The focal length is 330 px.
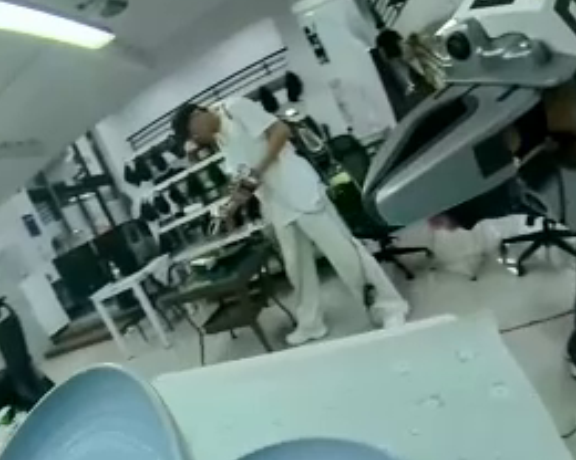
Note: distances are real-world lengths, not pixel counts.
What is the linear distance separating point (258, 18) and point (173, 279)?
9.516 ft

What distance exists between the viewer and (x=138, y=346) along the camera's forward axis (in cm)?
319.2

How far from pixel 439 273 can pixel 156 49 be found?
11.680 feet

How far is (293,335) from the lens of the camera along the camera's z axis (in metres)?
2.229

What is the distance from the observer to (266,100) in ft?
10.058

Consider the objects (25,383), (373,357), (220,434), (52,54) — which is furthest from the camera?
(52,54)

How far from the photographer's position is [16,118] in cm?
283.4

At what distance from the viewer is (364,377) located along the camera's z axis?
1.424 feet

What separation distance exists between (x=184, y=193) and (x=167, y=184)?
0.668 ft

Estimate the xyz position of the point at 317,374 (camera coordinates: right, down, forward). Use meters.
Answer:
(0.051, 0.210, 0.471)

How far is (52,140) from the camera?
3.738 meters

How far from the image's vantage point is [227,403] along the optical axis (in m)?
0.466

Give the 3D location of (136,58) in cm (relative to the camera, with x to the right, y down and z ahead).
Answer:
(-144.1, -184.2, 317.5)

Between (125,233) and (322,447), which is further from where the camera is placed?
(125,233)

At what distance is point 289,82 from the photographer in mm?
2983

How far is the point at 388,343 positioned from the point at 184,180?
3160 mm

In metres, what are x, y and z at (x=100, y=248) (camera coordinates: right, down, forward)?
(-1.723, 0.117, 2.816)

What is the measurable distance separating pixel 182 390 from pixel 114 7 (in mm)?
2387

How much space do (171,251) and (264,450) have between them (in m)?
3.764

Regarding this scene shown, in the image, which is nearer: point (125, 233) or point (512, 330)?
point (512, 330)

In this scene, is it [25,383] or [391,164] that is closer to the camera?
[391,164]

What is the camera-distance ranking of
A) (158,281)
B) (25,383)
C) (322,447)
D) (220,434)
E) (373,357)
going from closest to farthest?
(322,447) < (220,434) < (373,357) < (25,383) < (158,281)

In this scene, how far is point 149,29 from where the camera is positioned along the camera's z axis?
9.869ft
